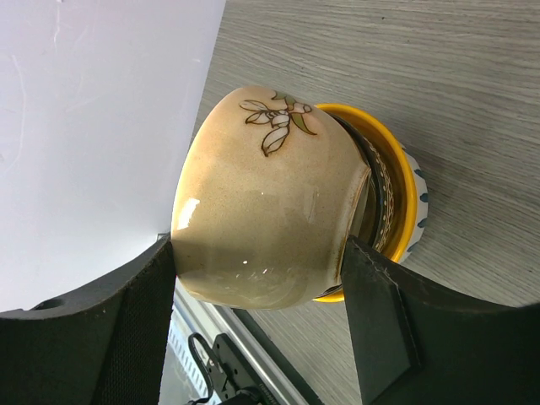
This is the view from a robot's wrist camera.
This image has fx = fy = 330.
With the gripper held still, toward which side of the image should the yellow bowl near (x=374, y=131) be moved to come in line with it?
left
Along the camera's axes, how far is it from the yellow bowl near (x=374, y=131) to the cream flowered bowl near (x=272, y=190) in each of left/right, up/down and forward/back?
5.6 cm to the left, 3.5 cm down, 6.1 cm back
